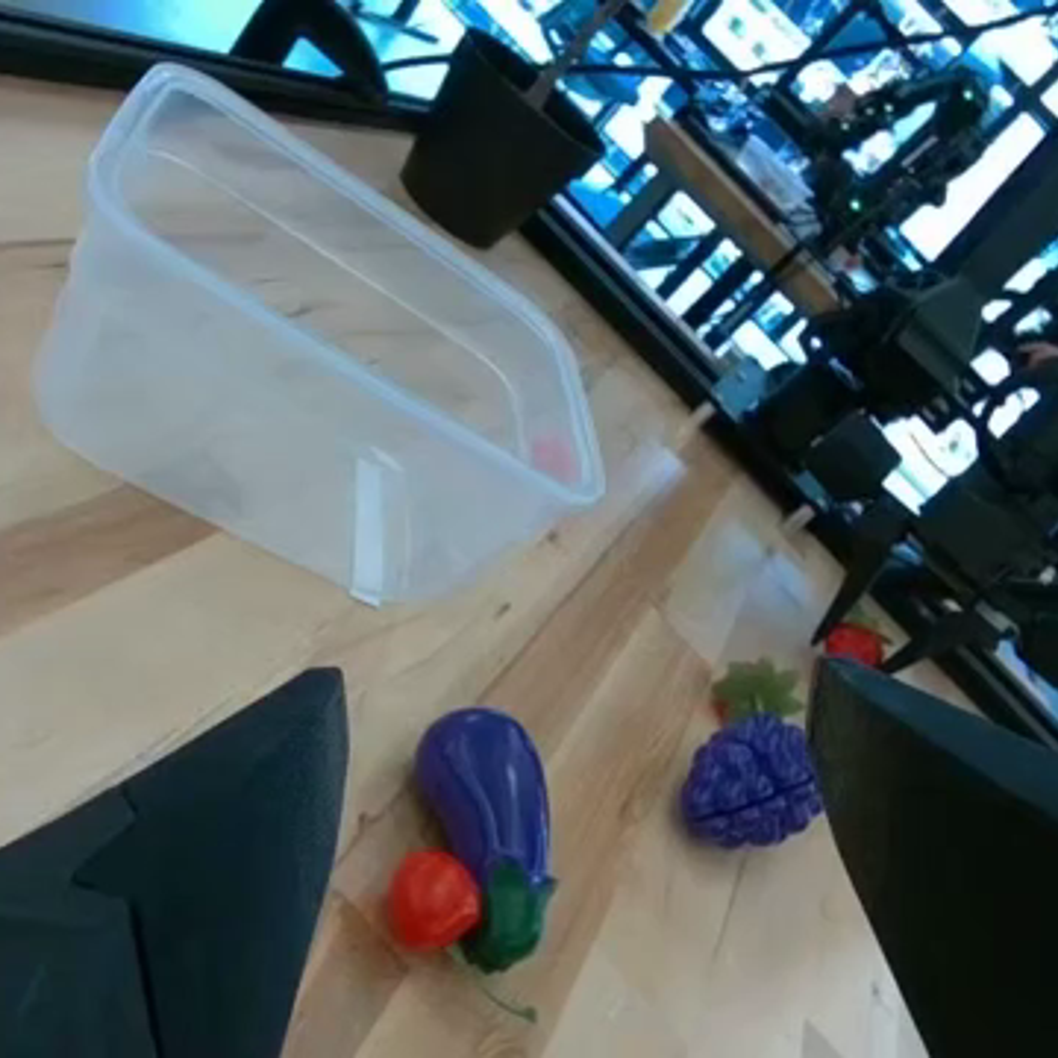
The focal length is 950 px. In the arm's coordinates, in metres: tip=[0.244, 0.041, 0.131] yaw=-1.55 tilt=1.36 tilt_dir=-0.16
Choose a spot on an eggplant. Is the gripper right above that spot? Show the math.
Eggplant: pixel (480, 762)
Spot straight below the gripper: below the image
Gap right in the image ≈ 0.079 m
Gap up in the image ≈ 0.109 m
Image right, in the arm's axes = (cos(yaw), sin(yaw)) = (cos(-1.55), sin(-1.55)) = (0.021, -1.000)
Image up, in the arm's axes = (-sin(yaw), cos(yaw)) = (1.000, 0.021)
Move = gap right * image right + gap up * image up = 0.079 * (0.021, -1.000) + 0.109 * (1.000, 0.021) = (0.111, -0.077) m
Target = tip + move = (0.244, 0.041) + (0.111, -0.077) = (0.355, -0.036) m
Length of the move = sqrt(0.111^2 + (-0.077)^2) = 0.135 m
Lined up (within 0.02 m)? 0.135 >= 0.02, so no
